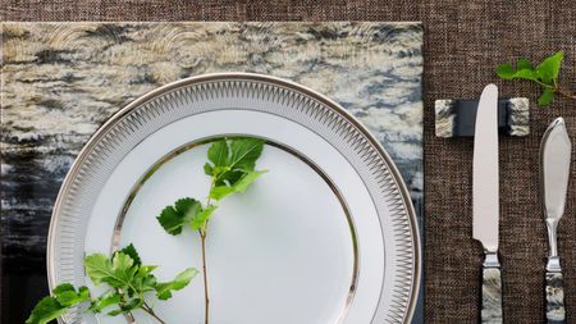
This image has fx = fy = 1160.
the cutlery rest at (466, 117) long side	3.0 inches.
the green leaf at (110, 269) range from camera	34.7 inches.
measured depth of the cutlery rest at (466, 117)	36.9 inches.
